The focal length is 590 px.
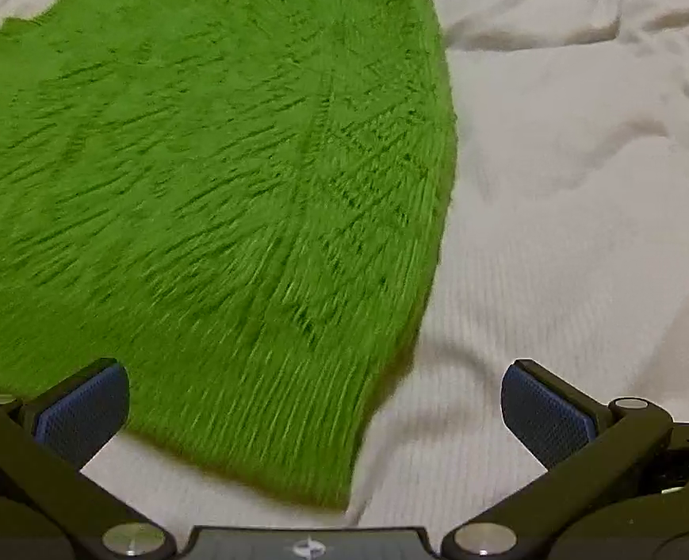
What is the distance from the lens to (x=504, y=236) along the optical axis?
250 mm

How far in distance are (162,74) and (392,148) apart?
6.63 inches

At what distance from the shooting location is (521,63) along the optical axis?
341mm

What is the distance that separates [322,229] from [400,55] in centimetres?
14.7

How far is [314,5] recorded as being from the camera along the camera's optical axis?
1.274 feet

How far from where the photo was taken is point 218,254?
0.24 metres

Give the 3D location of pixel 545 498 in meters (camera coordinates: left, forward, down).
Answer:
(-0.025, 0.068, 0.028)

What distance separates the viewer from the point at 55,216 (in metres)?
0.26

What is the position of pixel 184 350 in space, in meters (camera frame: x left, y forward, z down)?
(0.060, 0.216, 0.027)

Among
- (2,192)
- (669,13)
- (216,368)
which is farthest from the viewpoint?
(669,13)

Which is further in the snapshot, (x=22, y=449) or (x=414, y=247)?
(x=414, y=247)

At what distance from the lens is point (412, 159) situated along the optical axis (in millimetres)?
269

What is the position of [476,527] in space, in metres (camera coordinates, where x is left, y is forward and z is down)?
(-0.015, 0.062, 0.028)

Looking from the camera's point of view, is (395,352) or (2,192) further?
(2,192)

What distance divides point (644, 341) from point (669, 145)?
0.14m

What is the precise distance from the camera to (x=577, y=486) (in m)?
0.07

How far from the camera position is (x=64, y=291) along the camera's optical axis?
23.3cm

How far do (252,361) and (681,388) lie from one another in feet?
0.54

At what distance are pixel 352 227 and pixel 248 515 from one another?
0.402 feet

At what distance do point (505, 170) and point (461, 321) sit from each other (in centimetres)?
9.3

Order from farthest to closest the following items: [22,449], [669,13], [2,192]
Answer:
[669,13] > [2,192] > [22,449]

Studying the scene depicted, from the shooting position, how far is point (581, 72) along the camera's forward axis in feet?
1.08

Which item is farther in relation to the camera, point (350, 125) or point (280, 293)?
point (350, 125)
